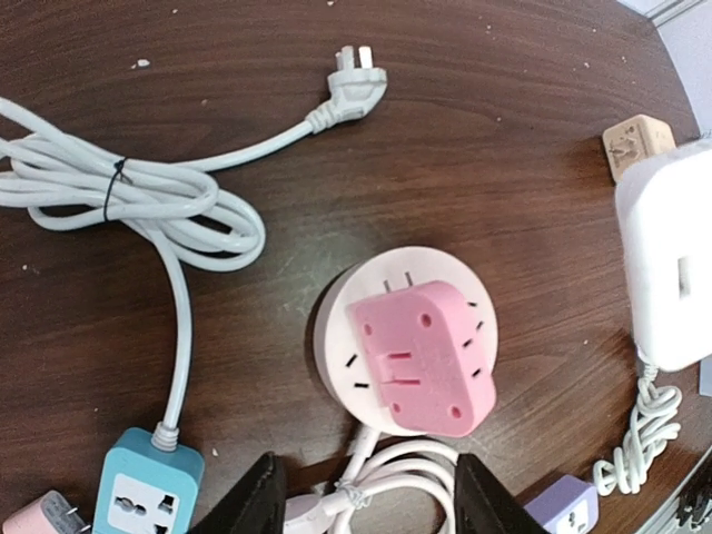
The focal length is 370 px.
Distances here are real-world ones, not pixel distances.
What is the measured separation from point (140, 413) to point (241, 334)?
74mm

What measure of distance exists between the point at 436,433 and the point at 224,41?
0.844 ft

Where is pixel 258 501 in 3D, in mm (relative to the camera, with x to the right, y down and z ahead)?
(-24, 50, 71)

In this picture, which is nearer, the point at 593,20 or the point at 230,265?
the point at 230,265

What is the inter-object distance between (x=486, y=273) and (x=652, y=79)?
446mm

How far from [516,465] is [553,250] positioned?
165 millimetres

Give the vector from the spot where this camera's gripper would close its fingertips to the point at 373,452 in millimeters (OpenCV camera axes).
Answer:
(3, 50, 114)

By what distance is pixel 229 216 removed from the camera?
181mm

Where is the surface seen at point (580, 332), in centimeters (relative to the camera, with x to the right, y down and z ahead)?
(17.4, 4.3, 26.8)

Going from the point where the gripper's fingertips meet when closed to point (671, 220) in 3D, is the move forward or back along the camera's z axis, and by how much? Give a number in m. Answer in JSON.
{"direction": "back", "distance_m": 0.020}

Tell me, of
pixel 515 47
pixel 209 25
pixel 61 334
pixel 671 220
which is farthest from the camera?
pixel 515 47

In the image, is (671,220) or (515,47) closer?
(671,220)

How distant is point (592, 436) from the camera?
26.8 centimetres

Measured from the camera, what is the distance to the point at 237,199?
0.184 metres

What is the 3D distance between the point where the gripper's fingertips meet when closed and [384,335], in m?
0.074

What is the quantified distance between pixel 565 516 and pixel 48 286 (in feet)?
1.240

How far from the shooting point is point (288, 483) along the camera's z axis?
0.191 m

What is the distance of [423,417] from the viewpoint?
0.156 metres

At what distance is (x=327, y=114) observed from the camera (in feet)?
0.653

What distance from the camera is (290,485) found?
0.628 feet

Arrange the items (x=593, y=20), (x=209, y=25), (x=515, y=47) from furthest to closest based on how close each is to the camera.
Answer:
(x=593, y=20) → (x=515, y=47) → (x=209, y=25)

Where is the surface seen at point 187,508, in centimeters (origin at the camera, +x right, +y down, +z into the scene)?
(-8.7, 11.2, 14.5)

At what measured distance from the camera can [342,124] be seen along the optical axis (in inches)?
8.60

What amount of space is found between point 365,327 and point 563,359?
0.182 metres

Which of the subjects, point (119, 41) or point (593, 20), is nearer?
point (119, 41)

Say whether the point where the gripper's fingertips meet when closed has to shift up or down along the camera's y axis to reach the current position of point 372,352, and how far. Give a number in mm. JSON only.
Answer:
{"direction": "up", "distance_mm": 19}

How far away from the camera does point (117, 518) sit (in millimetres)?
132
